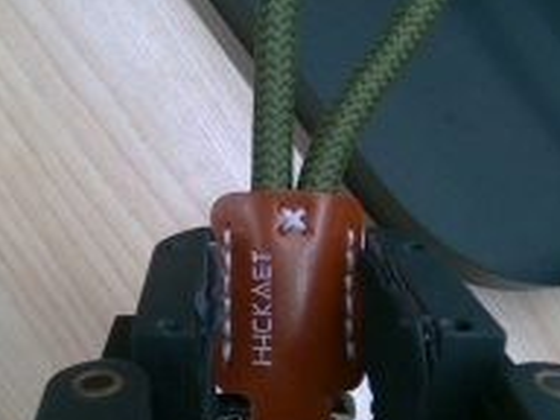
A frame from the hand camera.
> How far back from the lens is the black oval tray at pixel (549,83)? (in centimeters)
Maybe 26.9cm.
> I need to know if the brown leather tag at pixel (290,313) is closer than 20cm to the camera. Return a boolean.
True
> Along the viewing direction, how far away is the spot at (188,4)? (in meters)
0.254m or so.
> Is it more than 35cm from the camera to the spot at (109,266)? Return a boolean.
False
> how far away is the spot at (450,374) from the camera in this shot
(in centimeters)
7.7cm.
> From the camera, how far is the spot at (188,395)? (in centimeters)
That's 7.5cm.
